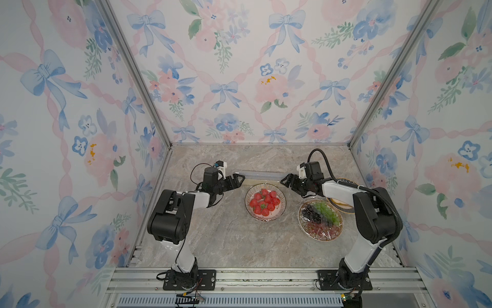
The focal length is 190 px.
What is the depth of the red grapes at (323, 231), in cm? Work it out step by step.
Actual span ≈ 15.3 cm
Opposite edges: (306, 229), (340, 233)
Span in pixels = √((340 − 306)² + (233 − 229)²) = 34 px
Depth = focal length × actual span ÷ span in pixels = 190 × 15.3 ÷ 34 = 85.5 cm
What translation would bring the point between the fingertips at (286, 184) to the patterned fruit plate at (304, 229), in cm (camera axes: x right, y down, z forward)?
5.7, 18.5, -12.6
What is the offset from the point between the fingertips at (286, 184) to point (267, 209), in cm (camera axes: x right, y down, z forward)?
-10.2, 10.9, -6.9
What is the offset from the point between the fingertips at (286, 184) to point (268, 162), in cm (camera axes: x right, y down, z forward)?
-7.3, -11.8, 16.0
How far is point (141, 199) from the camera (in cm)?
97.6
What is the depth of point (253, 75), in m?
0.931
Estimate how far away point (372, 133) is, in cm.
107.9
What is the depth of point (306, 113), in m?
1.105
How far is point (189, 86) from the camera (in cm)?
97.7
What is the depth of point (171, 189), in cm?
103.1
